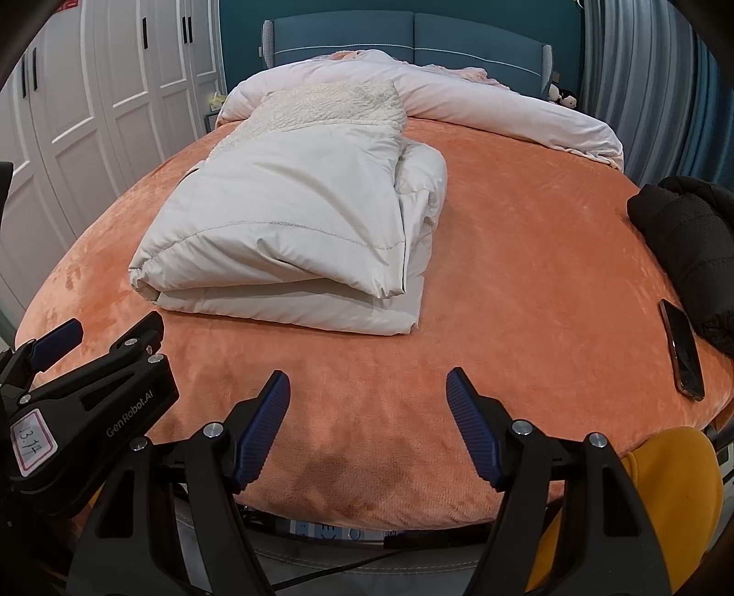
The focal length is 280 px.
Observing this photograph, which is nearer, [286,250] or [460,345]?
[286,250]

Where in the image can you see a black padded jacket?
(687, 247)

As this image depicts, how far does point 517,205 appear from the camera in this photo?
40.7 centimetres

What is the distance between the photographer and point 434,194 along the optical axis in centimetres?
22.7

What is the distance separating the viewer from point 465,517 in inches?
5.53

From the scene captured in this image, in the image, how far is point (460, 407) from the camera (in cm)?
9.8

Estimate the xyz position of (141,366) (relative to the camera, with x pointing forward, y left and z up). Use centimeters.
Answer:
(8.2, 8.9, -2.7)

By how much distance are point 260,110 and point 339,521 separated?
0.442m

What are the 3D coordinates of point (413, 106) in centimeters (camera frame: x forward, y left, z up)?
(80.5, -15.9, 66.3)

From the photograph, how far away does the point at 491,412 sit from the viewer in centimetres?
8.1

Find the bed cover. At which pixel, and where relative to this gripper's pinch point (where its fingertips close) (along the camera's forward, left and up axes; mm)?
(527,284), offset (150, -178, 52)

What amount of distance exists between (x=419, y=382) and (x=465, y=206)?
0.957ft

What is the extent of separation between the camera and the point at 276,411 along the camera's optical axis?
97mm

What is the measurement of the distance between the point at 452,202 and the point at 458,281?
175 mm

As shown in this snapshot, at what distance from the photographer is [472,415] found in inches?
3.36

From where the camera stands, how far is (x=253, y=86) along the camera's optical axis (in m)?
0.829

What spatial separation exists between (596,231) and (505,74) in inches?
65.34

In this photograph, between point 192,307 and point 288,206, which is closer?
point 288,206

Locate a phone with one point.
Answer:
(683, 353)

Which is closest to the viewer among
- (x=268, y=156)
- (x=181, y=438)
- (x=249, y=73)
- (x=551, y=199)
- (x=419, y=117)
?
(x=181, y=438)
